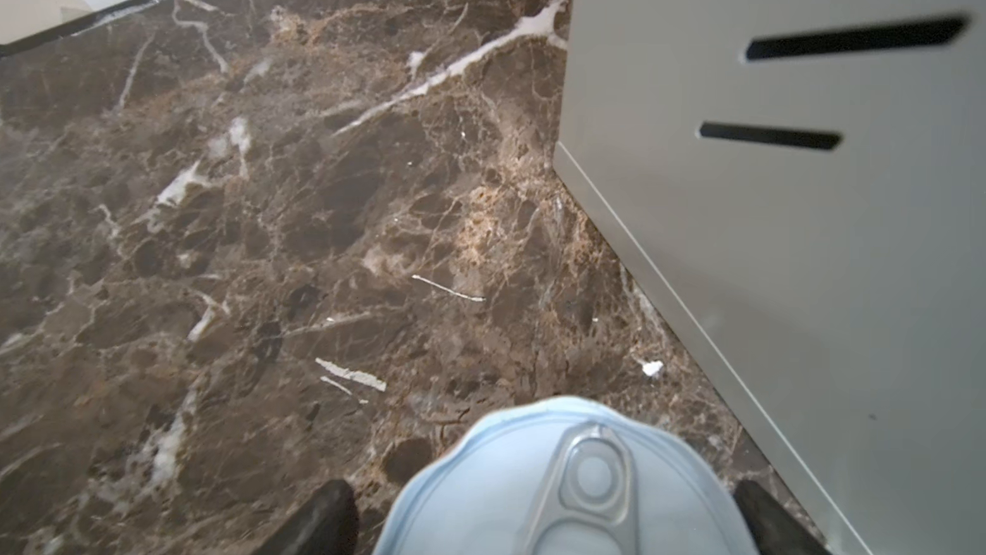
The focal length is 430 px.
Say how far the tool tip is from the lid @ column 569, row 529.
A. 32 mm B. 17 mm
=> B
